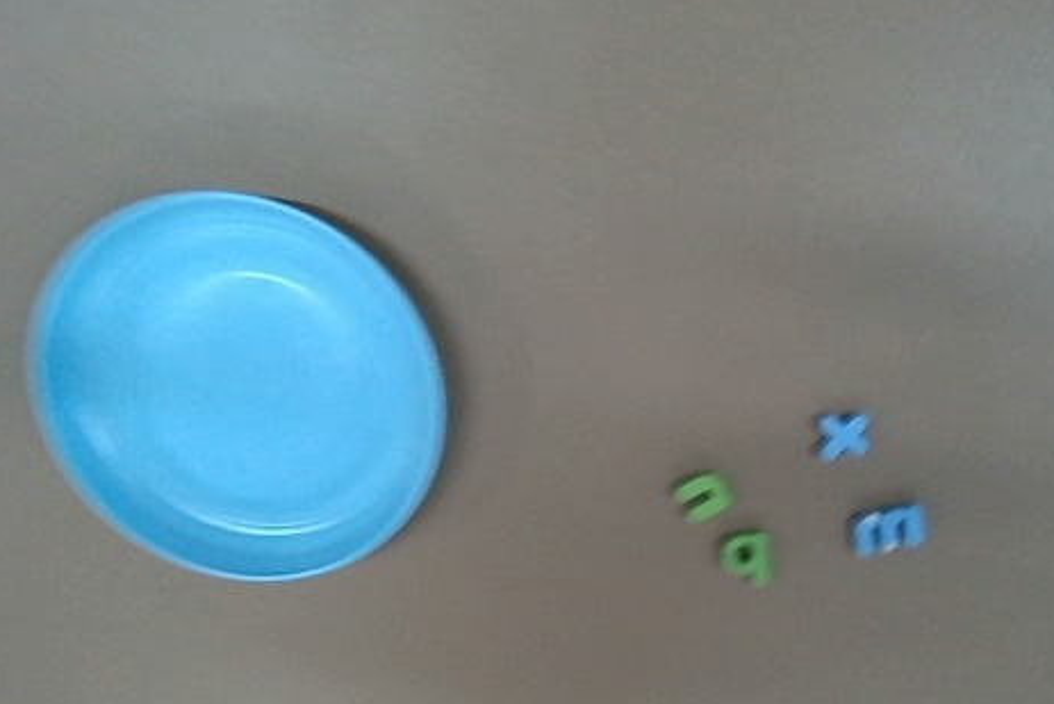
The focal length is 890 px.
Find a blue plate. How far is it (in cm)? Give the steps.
Pixel: (237, 377)
Opposite edges: (43, 289), (428, 482)
Size in pixels = √((428 - 43)² + (482 - 289)²) = 431 px
Real size ≈ 20.1 cm
Depth = focal length · real size / size in pixels = 890 · 20.1 / 431 = 41.5 cm
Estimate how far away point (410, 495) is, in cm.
45.5
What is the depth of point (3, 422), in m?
0.46
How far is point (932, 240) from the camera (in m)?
0.44
